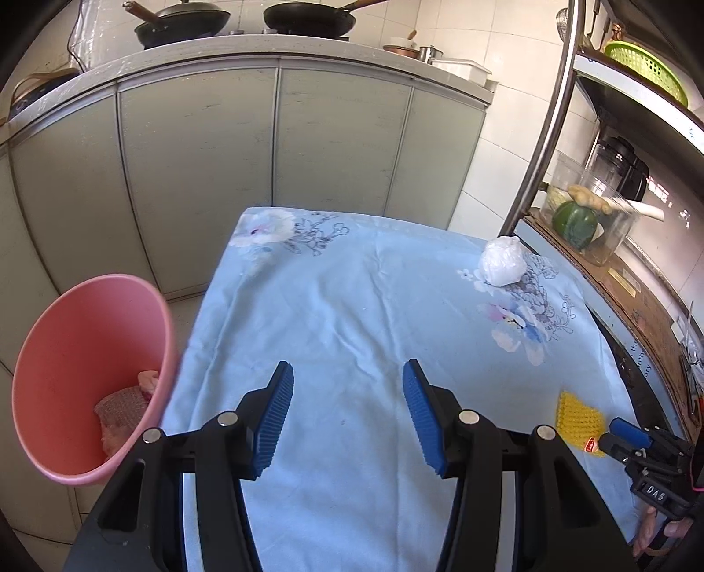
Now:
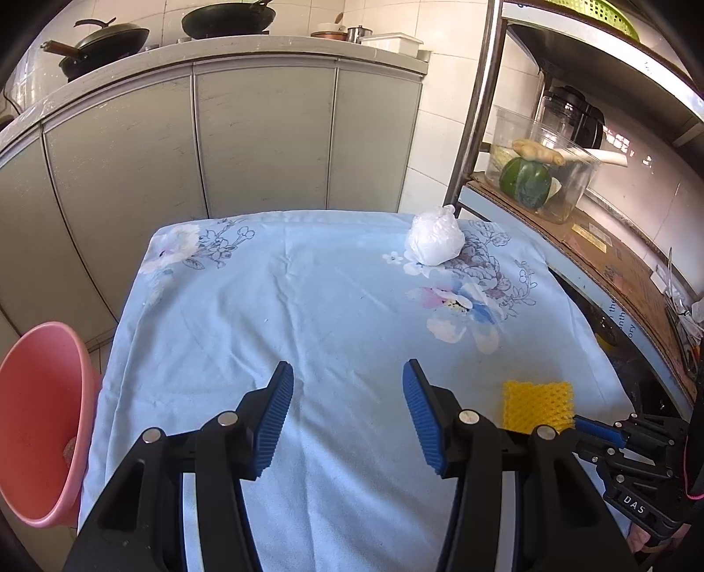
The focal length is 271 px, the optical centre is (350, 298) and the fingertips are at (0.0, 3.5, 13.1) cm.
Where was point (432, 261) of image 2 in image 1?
[498, 282]
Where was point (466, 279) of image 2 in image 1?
[521, 302]
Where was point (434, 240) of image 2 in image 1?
[503, 265]
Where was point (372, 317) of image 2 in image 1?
[451, 321]
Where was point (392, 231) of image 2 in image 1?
[465, 251]
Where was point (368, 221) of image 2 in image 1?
[446, 239]
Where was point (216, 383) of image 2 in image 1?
[320, 357]
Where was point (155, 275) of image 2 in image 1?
[252, 250]
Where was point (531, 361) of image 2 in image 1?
[567, 378]
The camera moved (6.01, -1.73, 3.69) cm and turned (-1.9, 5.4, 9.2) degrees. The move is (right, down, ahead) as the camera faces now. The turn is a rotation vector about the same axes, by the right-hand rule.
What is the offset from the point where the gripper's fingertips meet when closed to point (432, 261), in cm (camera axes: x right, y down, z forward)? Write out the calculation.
Match in image 1: (498, 282)
Lens distortion: too large to triangulate
Estimated depth ≈ 27.5 cm
Right of the camera ≈ 8.7 cm
Down from the camera ≈ -3.9 cm
From the fingertips = (right, down, depth) − fingertips = (8.7, -3.9, 27.5) − (0.0, 3.5, 13.1) = (8.7, -7.4, 14.4) cm
Between the fingers? no
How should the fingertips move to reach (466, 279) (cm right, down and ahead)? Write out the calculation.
Match in image 1: (521, 302)
Lens distortion: too large to triangulate
Estimated depth ≈ 28.5 cm
Right of the camera ≈ 13.0 cm
Down from the camera ≈ -2.2 cm
From the fingertips = (right, down, depth) − fingertips = (13.0, -2.2, 28.5) − (0.0, 3.5, 13.1) = (13.0, -5.7, 15.4) cm
Between the fingers? no
